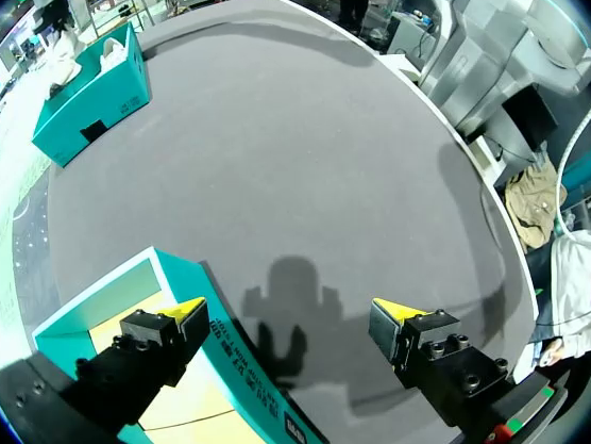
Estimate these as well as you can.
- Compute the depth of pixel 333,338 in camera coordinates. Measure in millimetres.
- 290mm.
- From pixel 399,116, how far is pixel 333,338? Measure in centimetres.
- 45.9cm.
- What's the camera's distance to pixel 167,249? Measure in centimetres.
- 30.5cm.
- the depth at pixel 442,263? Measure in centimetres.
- 33.5cm.
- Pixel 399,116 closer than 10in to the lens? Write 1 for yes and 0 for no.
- 0
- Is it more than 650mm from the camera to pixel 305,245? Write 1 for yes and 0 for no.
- 0
